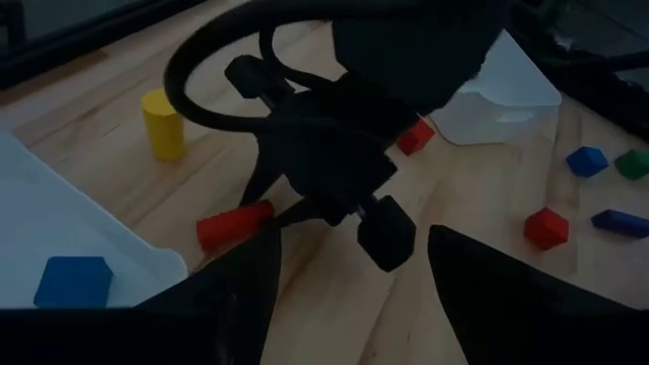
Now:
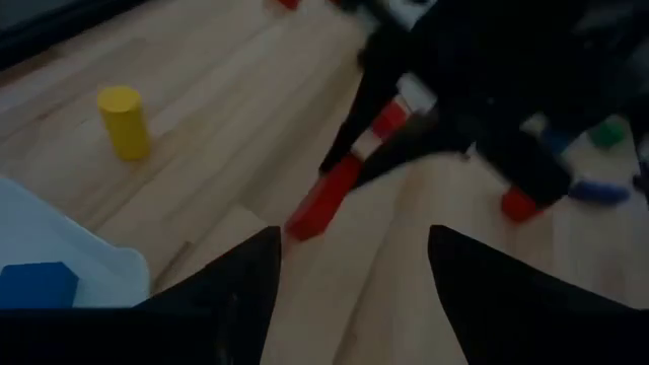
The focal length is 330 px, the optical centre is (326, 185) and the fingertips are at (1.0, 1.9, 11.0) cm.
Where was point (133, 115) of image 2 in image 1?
[171, 118]
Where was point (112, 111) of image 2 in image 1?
[153, 113]
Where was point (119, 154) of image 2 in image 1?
[156, 154]
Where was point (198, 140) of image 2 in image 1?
[230, 145]
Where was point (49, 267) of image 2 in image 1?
[89, 261]
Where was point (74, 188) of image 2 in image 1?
[115, 184]
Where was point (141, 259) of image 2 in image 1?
[183, 261]
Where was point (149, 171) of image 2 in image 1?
[185, 172]
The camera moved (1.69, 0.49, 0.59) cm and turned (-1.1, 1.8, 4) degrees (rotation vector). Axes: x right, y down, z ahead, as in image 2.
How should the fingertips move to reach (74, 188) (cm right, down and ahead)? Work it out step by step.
In image 1: (115, 184)
Lens distortion: small
With the camera's turn undone = (115, 184) rotated by (1.1, -1.8, -4) degrees = (100, 193)
Disparity in x = 100 − 74 = 26 px
Pixels from centre = 100 − 326 = -226 px
Depth = (focal length × move right − pixels from centre × move ahead) ÷ disparity = (330 × 1.69 − (-226) × 0.59) ÷ 26 = (557.7 − (-133.34)) ÷ 26 = 691.04 ÷ 26 = 26.6 cm
Right of the camera ≈ -20.6 cm
Down from the camera ≈ 0.2 cm
From the fingertips = (right, down, depth) − fingertips = (-20.6, 0.2, 26.6) − (1.0, 1.9, 11.0) = (-21.6, -1.7, 15.6) cm
Is that point where the fingertips would close? no
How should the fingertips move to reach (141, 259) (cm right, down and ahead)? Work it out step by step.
In image 1: (183, 261)
Lens distortion: small
With the camera's turn undone = (183, 261) rotated by (1.1, -1.8, -4) degrees = (177, 266)
Disparity in x = 177 − 141 = 36 px
Pixels from centre = 177 − 326 = -149 px
Depth = (focal length × move right − pixels from centre × move ahead) ÷ disparity = (330 × 1.69 − (-149) × 0.59) ÷ 36 = (557.7 − (-87.91)) ÷ 36 = 645.61 ÷ 36 = 17.9 cm
Right of the camera ≈ -10.2 cm
Down from the camera ≈ 4.0 cm
From the fingertips = (right, down, depth) − fingertips = (-10.2, 4.0, 17.9) − (1.0, 1.9, 11.0) = (-11.2, 2.1, 6.9) cm
Is that point where the fingertips would close? no
